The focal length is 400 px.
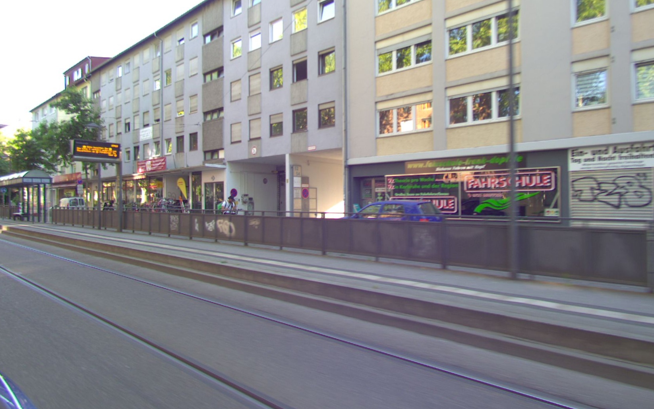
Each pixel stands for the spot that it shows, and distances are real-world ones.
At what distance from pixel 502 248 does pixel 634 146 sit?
30.7ft

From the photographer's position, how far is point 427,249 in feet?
23.6

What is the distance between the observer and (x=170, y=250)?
9.70 m

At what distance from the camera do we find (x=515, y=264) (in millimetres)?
6149

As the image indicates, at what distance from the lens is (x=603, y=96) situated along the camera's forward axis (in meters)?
13.0

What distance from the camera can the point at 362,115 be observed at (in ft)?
62.4

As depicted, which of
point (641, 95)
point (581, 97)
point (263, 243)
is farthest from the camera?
point (581, 97)

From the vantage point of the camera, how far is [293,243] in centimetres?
947

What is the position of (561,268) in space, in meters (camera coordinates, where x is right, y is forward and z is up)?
(3.41, 5.83, -0.91)

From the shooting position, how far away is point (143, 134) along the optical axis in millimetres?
34980

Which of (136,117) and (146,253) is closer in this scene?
(146,253)

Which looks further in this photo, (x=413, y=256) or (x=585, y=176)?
(x=585, y=176)

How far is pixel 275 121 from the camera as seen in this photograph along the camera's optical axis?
926 inches

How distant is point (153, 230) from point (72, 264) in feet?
14.2

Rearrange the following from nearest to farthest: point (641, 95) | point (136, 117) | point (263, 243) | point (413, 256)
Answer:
point (413, 256) → point (263, 243) → point (641, 95) → point (136, 117)

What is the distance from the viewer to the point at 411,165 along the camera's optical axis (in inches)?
687

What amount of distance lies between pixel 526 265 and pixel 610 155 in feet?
30.8

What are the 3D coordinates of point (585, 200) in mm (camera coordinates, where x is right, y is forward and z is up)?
(8635, 13317, 141)

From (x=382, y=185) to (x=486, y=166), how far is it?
5199 millimetres

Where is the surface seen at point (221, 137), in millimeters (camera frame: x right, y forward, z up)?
(-7218, 26911, 4468)

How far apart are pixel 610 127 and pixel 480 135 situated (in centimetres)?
413

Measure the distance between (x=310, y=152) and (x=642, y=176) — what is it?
1420 cm
